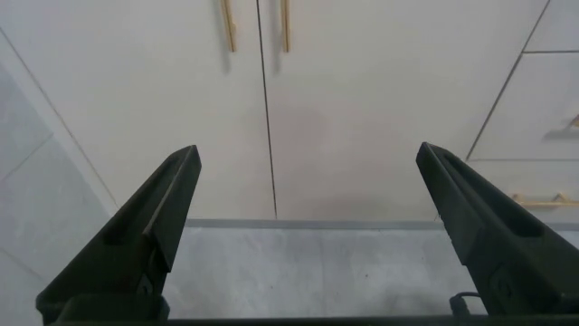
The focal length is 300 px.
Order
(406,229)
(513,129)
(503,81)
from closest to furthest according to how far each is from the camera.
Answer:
(503,81) → (513,129) → (406,229)

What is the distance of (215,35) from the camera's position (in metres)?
0.44

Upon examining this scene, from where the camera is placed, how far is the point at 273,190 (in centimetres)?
68.0

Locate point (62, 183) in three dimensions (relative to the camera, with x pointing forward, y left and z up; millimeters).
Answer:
(611, 475, -38)

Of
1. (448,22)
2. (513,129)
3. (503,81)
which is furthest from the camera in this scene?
(513,129)

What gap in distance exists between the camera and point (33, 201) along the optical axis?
0.55m

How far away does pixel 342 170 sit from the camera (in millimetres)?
630

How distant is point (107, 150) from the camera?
60.9 centimetres

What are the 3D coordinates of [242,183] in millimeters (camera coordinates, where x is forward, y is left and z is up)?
(665, 105, -40)

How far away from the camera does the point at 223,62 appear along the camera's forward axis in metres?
0.47

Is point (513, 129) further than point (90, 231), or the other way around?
point (90, 231)

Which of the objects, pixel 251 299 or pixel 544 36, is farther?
pixel 251 299

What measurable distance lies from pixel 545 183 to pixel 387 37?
52.7cm

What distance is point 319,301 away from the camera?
0.71m

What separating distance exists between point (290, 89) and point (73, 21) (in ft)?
1.12

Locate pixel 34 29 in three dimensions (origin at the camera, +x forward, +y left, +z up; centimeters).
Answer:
(44.4, 38.8, 20.8)

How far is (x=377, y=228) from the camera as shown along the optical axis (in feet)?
2.78

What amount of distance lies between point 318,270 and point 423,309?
26.4 centimetres

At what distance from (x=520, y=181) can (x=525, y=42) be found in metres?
0.34

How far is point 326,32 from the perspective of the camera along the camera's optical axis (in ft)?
1.43

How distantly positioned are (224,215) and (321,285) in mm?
302

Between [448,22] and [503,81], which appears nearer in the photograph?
[448,22]

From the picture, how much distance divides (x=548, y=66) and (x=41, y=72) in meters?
0.84
